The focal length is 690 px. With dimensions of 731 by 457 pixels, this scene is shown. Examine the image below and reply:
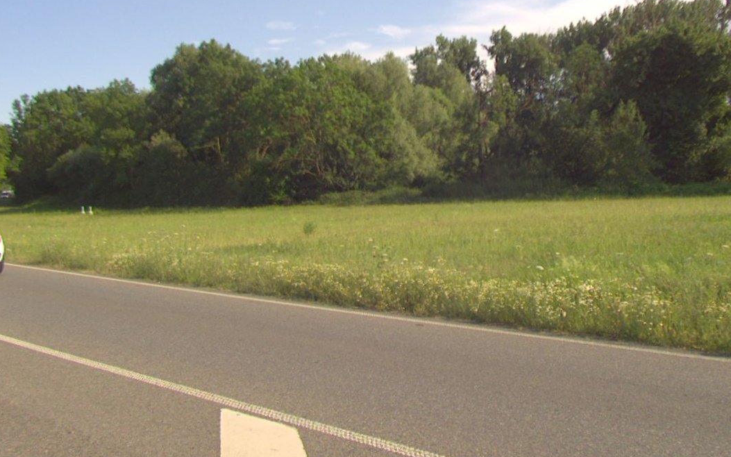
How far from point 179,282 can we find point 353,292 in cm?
444

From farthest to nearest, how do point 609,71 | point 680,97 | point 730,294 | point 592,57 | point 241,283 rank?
point 592,57 → point 609,71 → point 680,97 → point 241,283 → point 730,294

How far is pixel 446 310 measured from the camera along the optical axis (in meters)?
9.37

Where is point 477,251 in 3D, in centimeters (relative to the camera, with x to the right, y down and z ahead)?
(211, 40, 1293)

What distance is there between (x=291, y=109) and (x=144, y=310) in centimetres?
5287

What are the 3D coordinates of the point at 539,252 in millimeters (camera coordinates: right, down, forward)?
(2898, 385, 11498)

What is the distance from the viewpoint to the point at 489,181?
54623 millimetres

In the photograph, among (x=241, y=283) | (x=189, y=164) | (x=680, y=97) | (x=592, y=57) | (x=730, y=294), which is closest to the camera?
(x=730, y=294)

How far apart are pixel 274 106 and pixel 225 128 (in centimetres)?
1375

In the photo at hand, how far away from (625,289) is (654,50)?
45.7m

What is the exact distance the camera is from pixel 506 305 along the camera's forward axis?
872 cm

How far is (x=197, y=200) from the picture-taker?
2933 inches

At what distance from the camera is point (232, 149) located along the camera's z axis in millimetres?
71564

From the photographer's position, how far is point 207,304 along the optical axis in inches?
422

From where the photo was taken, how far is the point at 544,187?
4898 cm

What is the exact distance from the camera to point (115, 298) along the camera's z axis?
11.5m

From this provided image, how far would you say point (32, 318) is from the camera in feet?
31.5

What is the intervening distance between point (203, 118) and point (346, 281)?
67122mm

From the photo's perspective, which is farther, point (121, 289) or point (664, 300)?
point (121, 289)

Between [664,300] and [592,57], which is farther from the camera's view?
[592,57]

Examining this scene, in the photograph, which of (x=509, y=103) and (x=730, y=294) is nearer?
(x=730, y=294)

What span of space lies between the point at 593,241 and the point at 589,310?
5.79 metres

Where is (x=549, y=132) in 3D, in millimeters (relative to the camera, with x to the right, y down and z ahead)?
(13529, -6870, 50290)
